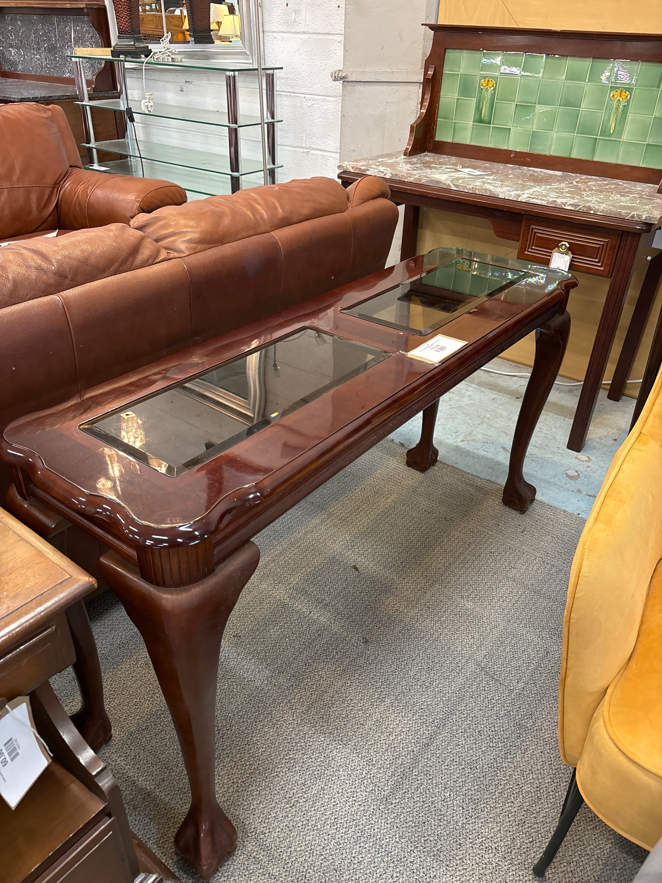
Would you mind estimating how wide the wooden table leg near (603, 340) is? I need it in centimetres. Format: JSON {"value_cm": 4.6}
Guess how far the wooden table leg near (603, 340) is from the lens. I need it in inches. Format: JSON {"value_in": 95.3}
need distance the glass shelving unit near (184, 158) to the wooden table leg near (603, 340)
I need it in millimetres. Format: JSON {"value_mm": 1733}
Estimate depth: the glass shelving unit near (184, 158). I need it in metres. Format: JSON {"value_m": 3.289}
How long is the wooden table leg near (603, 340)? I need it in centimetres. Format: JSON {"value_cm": 61.3}
